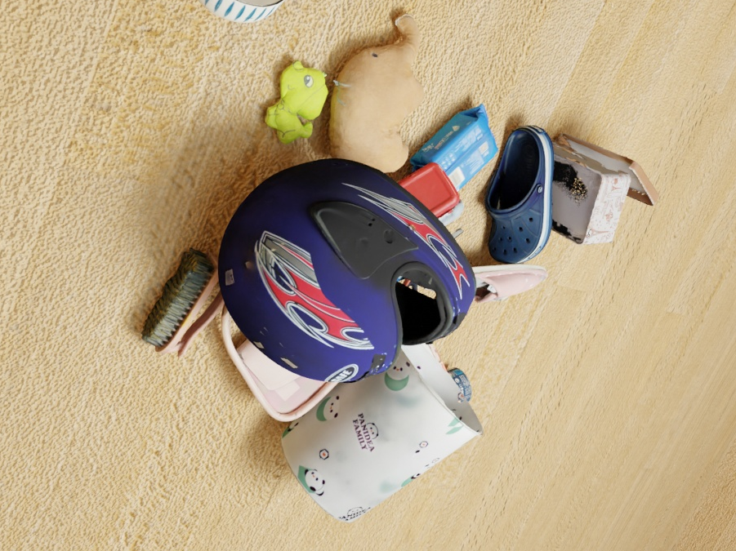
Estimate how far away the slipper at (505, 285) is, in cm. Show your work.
Edges: (475, 284), (546, 278)
Real span across the view ≈ 12.5 cm
Span in pixels = √((546 − 475)² + (284 − 278)²) = 71 px
Focal length ≈ 750 px
Distance = focal length × real span ÷ span in pixels = 750 × 12.5 ÷ 71 = 132.0 cm
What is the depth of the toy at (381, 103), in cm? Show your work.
Edges: (403, 14), (365, 165)
Real span across the view ≈ 21.1 cm
Span in pixels = √((403 − 365)² + (165 − 14)²) = 156 px
Distance = focal length × real span ÷ span in pixels = 750 × 21.1 ÷ 156 = 101.4 cm
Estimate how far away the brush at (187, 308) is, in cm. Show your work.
Edges: (213, 260), (159, 352)
Real span across the view ≈ 14.0 cm
Span in pixels = √((213 − 159)² + (352 − 260)²) = 107 px
Distance = focal length × real span ÷ span in pixels = 750 × 14.0 ÷ 107 = 98.1 cm
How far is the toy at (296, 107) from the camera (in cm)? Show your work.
Edges: (311, 67), (281, 142)
Real span across the view ≈ 10.4 cm
Span in pixels = √((311 − 281)² + (142 − 67)²) = 81 px
Distance = focal length × real span ÷ span in pixels = 750 × 10.4 ÷ 81 = 96.3 cm
